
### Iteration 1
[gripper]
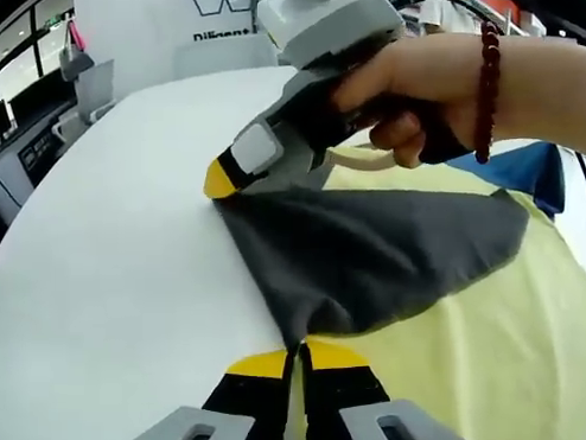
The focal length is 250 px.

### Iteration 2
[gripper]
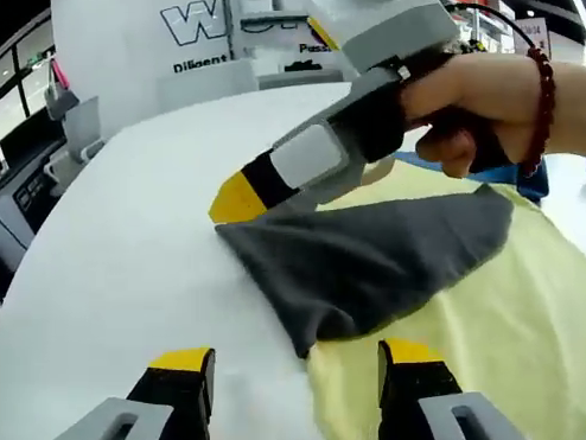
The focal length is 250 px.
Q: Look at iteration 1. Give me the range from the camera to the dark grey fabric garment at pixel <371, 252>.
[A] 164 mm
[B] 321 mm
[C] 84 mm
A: A
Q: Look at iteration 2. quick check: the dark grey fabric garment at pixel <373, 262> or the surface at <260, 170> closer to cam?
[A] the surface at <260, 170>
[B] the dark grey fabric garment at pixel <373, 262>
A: A
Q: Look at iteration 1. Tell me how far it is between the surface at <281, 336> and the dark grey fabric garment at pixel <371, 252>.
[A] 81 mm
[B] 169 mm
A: A
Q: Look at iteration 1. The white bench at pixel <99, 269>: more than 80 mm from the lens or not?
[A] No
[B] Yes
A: B
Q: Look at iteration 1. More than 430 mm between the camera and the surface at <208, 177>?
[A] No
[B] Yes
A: A
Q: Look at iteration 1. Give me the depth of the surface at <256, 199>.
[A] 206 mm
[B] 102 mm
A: A
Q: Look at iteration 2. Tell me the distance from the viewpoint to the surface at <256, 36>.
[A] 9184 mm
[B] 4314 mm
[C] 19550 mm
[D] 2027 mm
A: D
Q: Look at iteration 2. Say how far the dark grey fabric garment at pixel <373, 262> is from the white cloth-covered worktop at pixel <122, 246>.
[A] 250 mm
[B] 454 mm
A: A
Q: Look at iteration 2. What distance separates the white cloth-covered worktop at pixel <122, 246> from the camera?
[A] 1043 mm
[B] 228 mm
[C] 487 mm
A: B
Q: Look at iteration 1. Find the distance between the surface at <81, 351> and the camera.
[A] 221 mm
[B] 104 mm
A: B
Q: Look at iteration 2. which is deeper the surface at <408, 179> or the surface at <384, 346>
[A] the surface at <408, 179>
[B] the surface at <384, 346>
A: A
